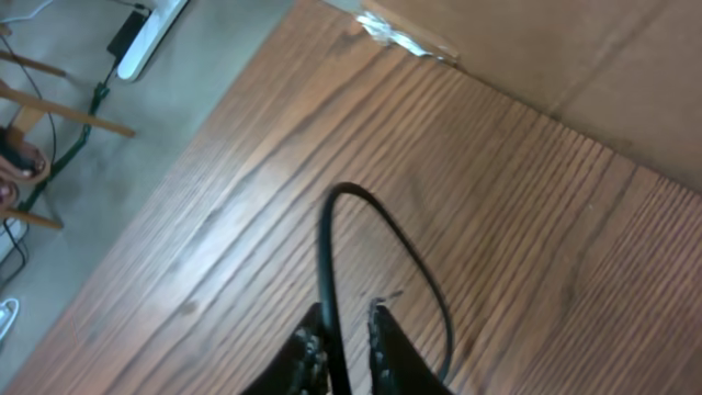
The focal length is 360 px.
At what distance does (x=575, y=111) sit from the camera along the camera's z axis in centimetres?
20.4

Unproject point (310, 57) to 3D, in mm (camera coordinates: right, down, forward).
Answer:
(-30, -102, 258)

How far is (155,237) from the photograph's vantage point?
0.827 feet

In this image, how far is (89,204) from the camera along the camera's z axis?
1.158 metres

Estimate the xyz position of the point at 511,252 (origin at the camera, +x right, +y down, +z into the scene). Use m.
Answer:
(0.092, 0.032, 0.205)

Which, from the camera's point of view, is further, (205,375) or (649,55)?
(205,375)

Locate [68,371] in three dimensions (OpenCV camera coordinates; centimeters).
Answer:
(-19.7, 12.1, 24.5)

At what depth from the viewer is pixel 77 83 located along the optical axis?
129.7cm

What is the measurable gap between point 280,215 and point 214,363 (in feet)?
0.338

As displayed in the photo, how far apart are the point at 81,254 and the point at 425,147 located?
1.291 m

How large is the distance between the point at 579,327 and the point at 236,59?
1.223 metres

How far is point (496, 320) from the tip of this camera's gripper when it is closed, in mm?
137

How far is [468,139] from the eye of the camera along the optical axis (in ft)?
0.732

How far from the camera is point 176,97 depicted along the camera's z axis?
3.897 feet

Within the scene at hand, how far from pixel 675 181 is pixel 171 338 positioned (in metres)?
0.320

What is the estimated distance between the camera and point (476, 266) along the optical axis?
8.16 inches

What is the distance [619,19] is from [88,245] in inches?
54.46

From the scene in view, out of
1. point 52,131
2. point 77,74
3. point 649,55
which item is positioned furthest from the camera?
point 77,74

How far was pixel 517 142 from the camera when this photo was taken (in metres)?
0.217

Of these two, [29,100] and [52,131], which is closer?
[29,100]

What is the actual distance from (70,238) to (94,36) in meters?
0.770

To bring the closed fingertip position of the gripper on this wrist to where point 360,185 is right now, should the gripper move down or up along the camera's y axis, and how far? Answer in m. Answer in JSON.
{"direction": "up", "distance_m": 0.042}

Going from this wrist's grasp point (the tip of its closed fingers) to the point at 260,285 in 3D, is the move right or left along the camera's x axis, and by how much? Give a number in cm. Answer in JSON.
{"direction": "left", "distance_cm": 5.8}

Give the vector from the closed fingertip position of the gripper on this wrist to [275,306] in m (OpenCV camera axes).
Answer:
(-0.047, 0.035, 0.130)

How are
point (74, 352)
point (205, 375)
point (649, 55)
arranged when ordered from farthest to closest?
point (74, 352)
point (205, 375)
point (649, 55)

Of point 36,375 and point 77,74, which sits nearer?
point 36,375

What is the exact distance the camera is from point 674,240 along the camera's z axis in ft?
0.621
